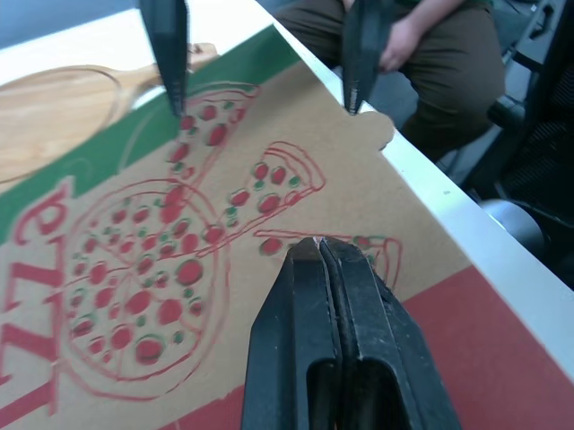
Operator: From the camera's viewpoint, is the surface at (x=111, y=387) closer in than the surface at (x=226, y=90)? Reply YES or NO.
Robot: YES.
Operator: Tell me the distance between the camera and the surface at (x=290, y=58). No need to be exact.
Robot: 17 cm.
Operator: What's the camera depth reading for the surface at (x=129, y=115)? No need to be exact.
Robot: 20 cm.
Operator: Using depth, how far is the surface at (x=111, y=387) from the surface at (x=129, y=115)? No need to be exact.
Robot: 15 cm.
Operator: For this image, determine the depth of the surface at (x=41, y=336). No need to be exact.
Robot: 14 cm.
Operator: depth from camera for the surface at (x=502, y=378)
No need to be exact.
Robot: 8 cm.
